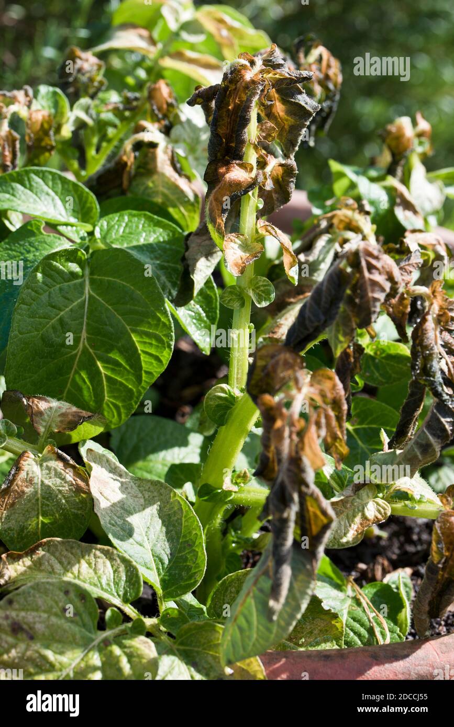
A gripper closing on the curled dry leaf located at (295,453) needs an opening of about 3.0 cm.
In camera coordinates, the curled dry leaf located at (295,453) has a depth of 34.8 cm.
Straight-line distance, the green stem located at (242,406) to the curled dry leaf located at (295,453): 5.9 cm.
